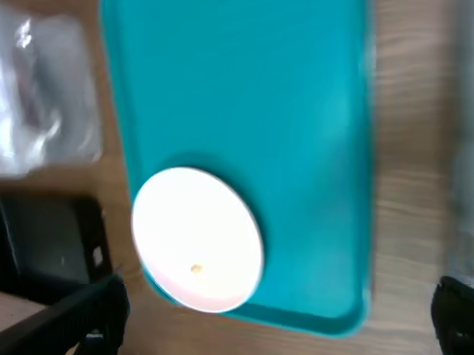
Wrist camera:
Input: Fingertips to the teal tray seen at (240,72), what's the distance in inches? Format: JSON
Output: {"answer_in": 11.3}
